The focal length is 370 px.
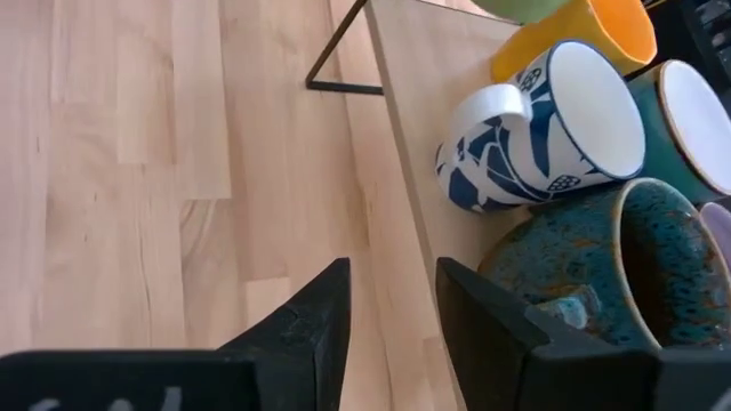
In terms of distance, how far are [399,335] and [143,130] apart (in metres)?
0.32

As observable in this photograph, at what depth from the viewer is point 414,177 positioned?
0.27 metres

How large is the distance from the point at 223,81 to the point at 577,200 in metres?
0.34

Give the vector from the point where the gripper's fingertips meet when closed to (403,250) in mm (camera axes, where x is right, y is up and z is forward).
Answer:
(36, -29, 316)

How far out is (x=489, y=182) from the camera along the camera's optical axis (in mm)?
234

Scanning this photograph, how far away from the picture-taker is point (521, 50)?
322mm

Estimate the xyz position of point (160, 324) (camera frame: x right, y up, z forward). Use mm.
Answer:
(-164, -94, 298)

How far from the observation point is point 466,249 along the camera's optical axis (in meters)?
0.28

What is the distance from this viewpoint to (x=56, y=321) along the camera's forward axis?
0.27 metres

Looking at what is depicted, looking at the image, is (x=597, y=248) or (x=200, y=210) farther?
(x=200, y=210)

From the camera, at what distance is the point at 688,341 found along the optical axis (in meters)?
0.21

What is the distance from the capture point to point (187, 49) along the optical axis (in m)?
0.38

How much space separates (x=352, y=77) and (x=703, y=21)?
269.3 centimetres

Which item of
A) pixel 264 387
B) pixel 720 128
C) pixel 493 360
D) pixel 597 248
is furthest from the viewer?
pixel 720 128

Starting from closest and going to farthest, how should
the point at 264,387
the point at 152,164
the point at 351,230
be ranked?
the point at 264,387, the point at 152,164, the point at 351,230

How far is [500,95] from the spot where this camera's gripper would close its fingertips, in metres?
0.12

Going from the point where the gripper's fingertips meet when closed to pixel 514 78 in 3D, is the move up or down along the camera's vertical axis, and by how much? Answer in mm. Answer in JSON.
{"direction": "up", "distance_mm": 95}

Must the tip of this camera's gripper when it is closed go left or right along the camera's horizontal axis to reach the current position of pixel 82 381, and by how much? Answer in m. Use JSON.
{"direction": "left", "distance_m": 0.037}

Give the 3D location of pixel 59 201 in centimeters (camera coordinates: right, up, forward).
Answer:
(-24.1, 0.6, 29.1)

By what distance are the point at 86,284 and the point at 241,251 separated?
0.392ft

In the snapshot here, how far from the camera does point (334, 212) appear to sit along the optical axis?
0.40 metres

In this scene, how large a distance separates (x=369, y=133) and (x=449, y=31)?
15.1 cm

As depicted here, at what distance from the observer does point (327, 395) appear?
0.222ft

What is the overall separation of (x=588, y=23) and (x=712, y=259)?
17.9 centimetres

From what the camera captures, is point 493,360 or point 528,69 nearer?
point 493,360

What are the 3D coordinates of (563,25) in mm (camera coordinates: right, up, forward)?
(155, 141, 282)

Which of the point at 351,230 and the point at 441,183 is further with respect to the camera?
the point at 351,230
